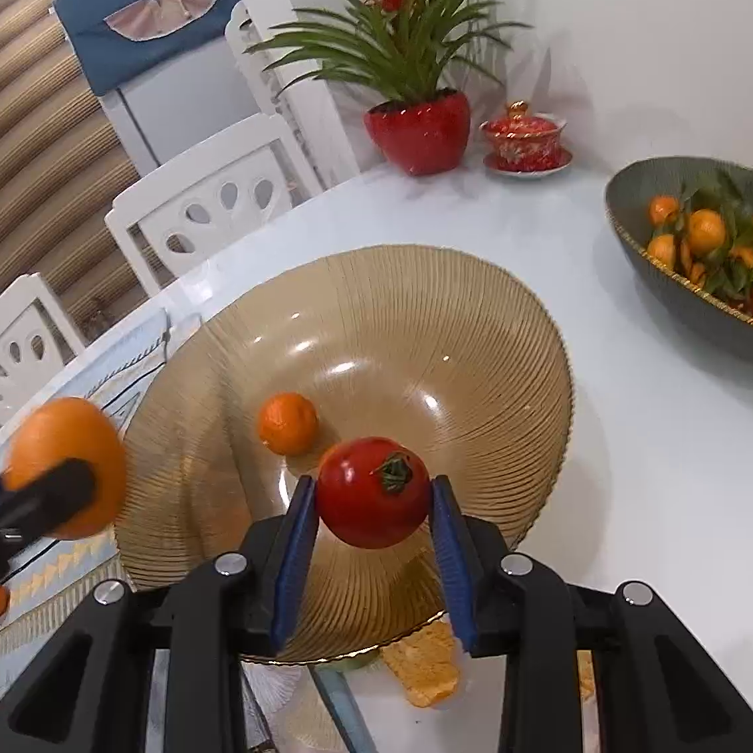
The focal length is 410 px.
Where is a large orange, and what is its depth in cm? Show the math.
Pixel: (288, 423)
Endpoints: (287, 392), (287, 455)
Size in pixels = 455 − 392 = 63 px
Actual size ≈ 4.1 cm
Distance = focal length × actual size / size in pixels = 410 × 4.1 / 63 = 26.7 cm
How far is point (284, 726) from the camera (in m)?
0.149
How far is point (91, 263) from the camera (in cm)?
147.5
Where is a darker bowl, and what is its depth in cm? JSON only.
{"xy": [642, 185], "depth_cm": 27.0}
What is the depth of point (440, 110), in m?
0.448
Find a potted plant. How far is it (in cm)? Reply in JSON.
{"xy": [395, 42], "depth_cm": 38.1}
